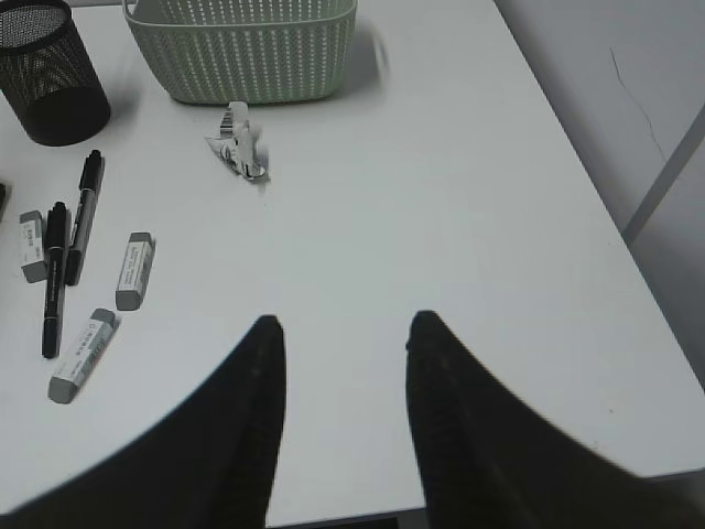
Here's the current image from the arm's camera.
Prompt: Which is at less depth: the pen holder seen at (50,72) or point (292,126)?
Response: The pen holder seen at (50,72)

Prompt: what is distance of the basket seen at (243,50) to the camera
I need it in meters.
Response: Approx. 0.449 m

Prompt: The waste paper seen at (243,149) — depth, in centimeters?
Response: Approx. 44.1 cm

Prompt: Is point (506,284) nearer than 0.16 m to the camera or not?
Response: No

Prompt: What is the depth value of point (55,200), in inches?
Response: Approx. 17.1 in

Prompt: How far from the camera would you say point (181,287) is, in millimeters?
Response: Approx. 385 mm

